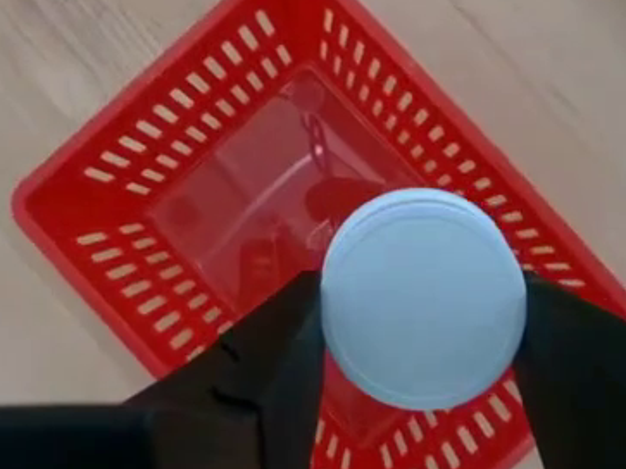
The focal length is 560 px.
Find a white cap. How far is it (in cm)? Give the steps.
Pixel: (423, 283)
Edges: (423, 188), (423, 409)
Apparent size = 409 - 188 = 221 px
True size ≈ 3.9 cm
Distance = focal length * true size / apparent size = 560 * 3.9 / 221 = 9.9 cm
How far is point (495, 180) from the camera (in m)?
0.166
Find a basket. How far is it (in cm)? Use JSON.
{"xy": [285, 118], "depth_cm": 21.1}
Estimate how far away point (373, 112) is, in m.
0.202
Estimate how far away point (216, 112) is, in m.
0.194
